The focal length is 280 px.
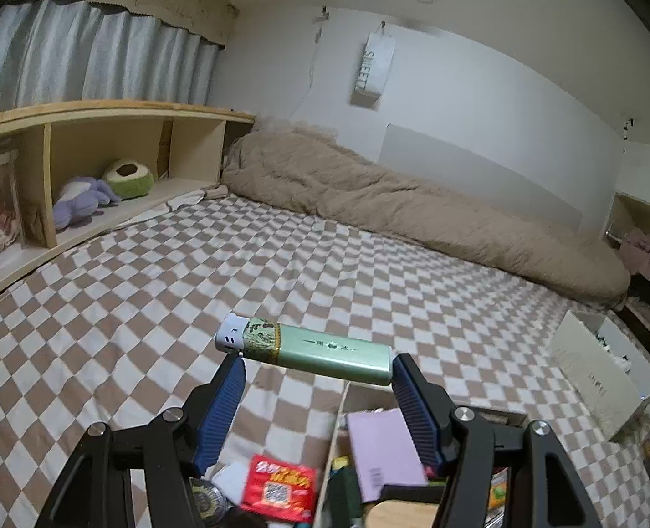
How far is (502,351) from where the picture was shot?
47.1cm

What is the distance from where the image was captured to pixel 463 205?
991mm

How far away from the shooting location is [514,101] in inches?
36.69

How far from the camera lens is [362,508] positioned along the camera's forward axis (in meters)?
0.160

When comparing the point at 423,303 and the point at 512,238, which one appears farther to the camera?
the point at 512,238

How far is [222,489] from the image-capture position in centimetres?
17.4

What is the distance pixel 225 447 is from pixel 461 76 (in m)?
1.463

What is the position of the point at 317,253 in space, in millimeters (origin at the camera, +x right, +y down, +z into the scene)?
(-18, -25, 694)

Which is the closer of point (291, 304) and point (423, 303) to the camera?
point (291, 304)

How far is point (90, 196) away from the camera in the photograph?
46.9cm

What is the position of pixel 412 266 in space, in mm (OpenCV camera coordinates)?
(242, 4, 745)

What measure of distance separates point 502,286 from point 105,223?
1146mm

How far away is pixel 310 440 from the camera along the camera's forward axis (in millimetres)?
255

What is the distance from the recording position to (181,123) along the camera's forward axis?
900 millimetres

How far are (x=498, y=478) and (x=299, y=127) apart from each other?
3.867ft

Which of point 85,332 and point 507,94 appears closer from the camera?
point 85,332

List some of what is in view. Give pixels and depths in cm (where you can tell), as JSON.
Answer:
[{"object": "checked fleecy blanket", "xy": [159, 294], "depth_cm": 39.4}, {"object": "container", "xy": [341, 412]}, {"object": "crinkly red sachet", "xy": [280, 488], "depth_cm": 18.8}, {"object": "pale green lighter", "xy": [305, 349], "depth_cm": 11.4}, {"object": "round embossed tin", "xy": [207, 499]}, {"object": "flat lilac block", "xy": [385, 449], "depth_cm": 21.3}]

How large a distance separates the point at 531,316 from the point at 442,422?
2.651 ft
